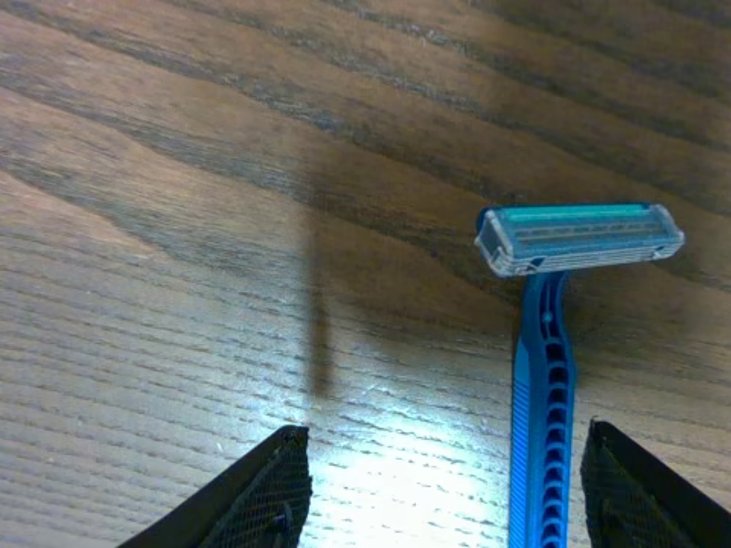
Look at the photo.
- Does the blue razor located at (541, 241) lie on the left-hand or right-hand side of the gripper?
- right
